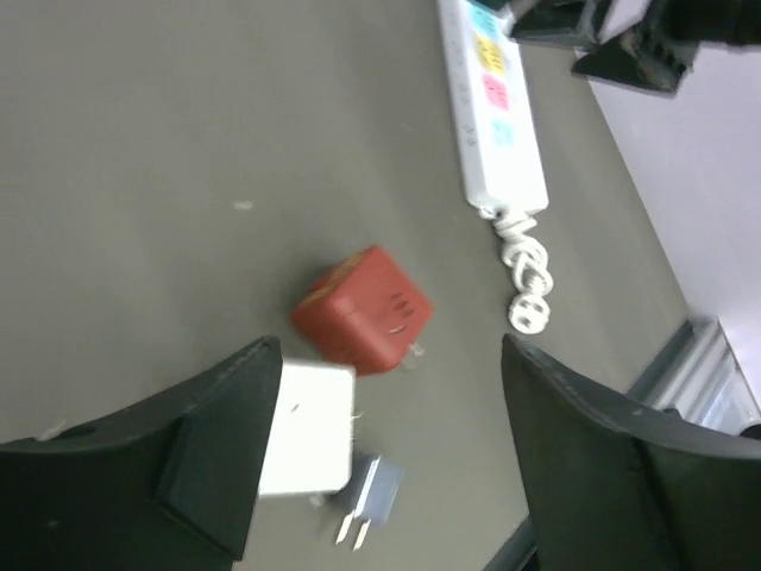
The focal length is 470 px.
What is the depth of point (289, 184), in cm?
31.7
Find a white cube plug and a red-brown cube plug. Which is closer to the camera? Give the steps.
White cube plug: pixel (307, 428), depth ≈ 22.3 cm
Red-brown cube plug: pixel (362, 309), depth ≈ 25.8 cm
Comparison: 22.3 < 25.8
Closer to the camera: white cube plug
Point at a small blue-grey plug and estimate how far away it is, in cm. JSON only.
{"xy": [371, 490], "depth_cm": 26.9}
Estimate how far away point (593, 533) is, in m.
0.081
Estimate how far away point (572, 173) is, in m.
0.530
